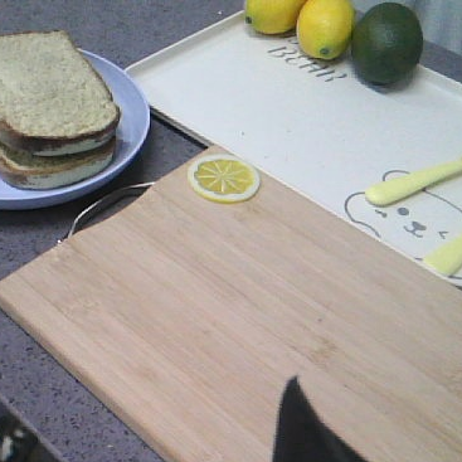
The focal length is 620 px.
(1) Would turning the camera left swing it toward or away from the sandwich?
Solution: toward
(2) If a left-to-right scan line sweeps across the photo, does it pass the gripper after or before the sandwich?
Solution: after
